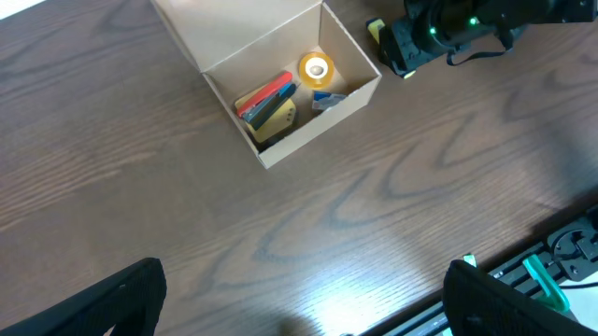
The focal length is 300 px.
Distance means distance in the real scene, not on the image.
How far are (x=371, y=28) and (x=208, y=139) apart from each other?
0.322 m

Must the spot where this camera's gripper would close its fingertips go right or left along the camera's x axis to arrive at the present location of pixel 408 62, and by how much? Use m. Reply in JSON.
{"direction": "right", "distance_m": 0.140}

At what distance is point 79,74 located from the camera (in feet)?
1.652

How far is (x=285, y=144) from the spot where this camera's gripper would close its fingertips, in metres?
0.330

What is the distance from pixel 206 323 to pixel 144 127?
31.6cm

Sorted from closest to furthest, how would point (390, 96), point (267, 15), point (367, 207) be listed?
point (267, 15), point (367, 207), point (390, 96)

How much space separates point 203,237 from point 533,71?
594mm

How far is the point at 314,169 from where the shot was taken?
470 millimetres

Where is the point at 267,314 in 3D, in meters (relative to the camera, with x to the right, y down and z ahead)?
(-0.048, 0.209, 0.433)

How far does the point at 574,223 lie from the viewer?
0.426 meters

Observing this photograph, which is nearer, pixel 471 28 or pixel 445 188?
pixel 471 28

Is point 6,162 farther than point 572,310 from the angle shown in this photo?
Yes

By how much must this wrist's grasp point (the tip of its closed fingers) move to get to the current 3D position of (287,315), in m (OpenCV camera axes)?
(-0.019, 0.178, 0.337)

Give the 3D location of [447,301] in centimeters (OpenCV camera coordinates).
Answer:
(4.5, 4.1, 9.3)

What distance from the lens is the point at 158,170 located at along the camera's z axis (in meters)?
0.472

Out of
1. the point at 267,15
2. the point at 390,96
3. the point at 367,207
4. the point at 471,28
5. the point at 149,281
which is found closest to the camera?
the point at 149,281

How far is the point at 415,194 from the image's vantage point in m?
0.462

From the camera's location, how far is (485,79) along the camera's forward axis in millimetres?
495

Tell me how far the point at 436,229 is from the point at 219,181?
33.7 centimetres

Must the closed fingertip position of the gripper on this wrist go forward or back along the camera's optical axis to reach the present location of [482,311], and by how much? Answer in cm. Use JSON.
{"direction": "back", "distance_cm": 1.9}

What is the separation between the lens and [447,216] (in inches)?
17.93

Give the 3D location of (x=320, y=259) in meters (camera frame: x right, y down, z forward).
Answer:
(0.028, 0.134, 0.447)

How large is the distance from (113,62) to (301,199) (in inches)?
15.42

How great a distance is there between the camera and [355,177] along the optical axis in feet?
1.534

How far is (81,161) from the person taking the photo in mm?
476

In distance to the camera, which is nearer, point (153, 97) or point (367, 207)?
point (367, 207)

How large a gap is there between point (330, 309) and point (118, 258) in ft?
1.059
